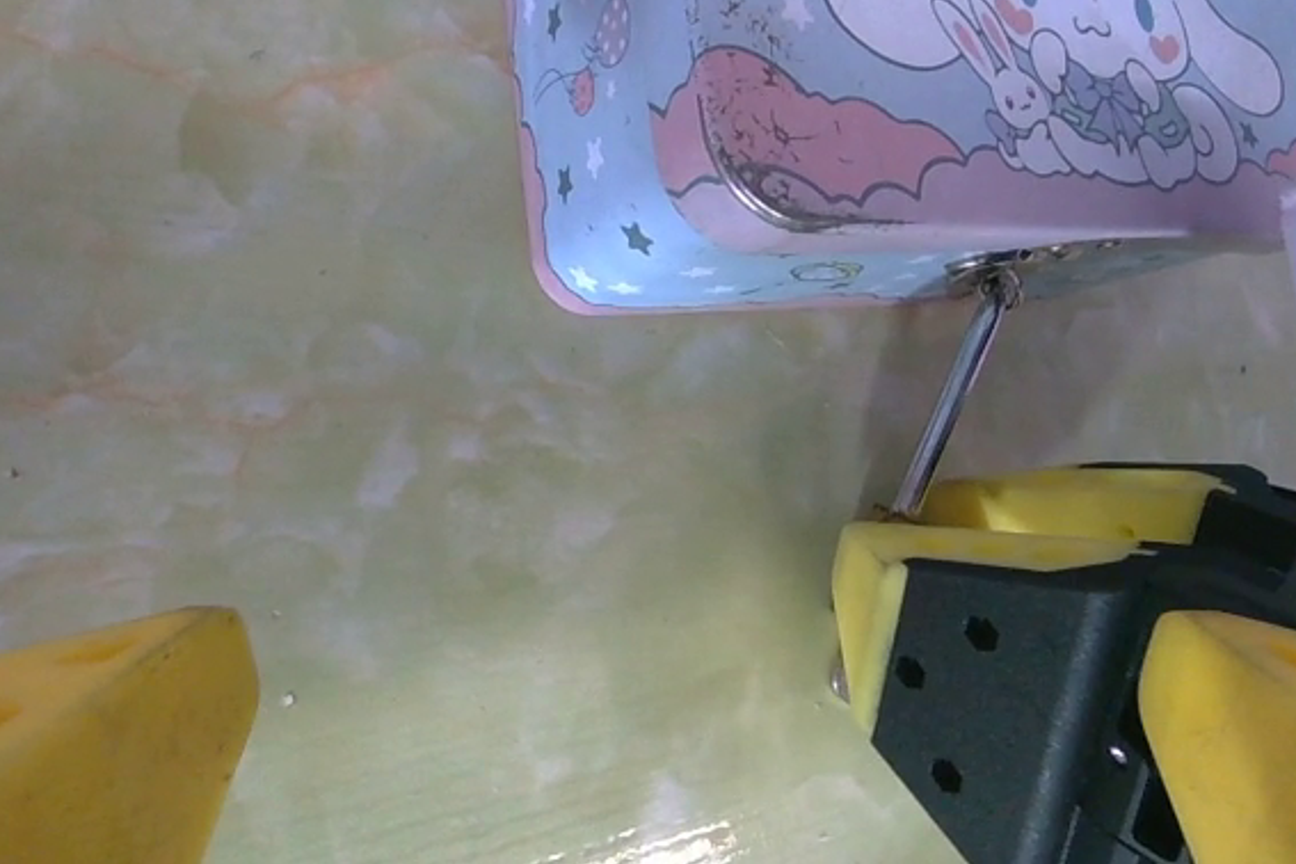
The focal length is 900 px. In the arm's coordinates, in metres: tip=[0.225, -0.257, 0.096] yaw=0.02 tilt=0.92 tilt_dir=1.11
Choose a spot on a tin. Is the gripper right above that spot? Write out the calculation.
Tin: at (707, 24)
Where the gripper would land: (464, 584)
Error right in the picture ≈ 0.003 m
Error up in the picture ≈ 0.074 m
Picture right, in the arm's axes = (cos(yaw), sin(yaw)) = (cos(0.02), sin(0.02)) = (1.000, 0.020)
Picture up, in the arm's axes = (-sin(yaw), cos(yaw)) = (-0.020, 1.000)
Move = error right × picture right + error up × picture up = 0.003 × (1.000, 0.020) + 0.074 × (-0.020, 1.000) = (0.002, 0.074) m
New position = tip + move = (0.225, -0.257) + (0.002, 0.074) = (0.227, -0.183) m
Length of the move = √(0.002² + 0.074²) = 0.074 m
Lined up (within 0.02 m)? 0.074 ≥ 0.02, so no
